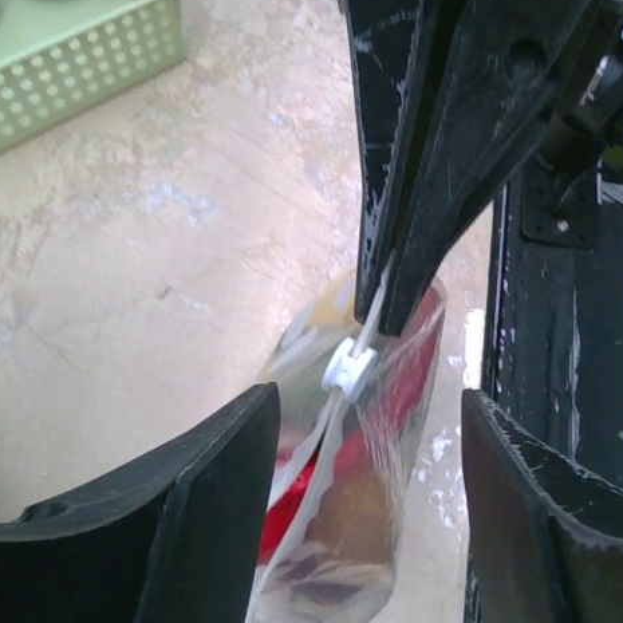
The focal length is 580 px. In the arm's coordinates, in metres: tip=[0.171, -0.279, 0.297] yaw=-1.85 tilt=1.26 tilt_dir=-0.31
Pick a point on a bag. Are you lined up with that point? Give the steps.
Bag: pixel (349, 441)
Spot straight below the gripper: (366, 406)
Gap right in the image ≈ -0.005 m
Gap up in the image ≈ -0.009 m
Image right, in the arm's axes = (cos(yaw), sin(yaw)) = (cos(-1.85), sin(-1.85)) = (-0.276, -0.961)
Image up, in the arm's axes = (-sin(yaw), cos(yaw)) = (0.961, -0.276)
Move = gap right × image right + gap up × image up = -0.005 × (-0.276, -0.961) + (-0.009) × (0.961, -0.276) = (-0.007, 0.007) m
Goal = tip + move = (0.171, -0.279) + (-0.007, 0.007) = (0.164, -0.272) m
Length of the move = √((-0.007)² + 0.007²) = 0.010 m
Lined up (within 0.02 m)? 0.010 < 0.02, so yes
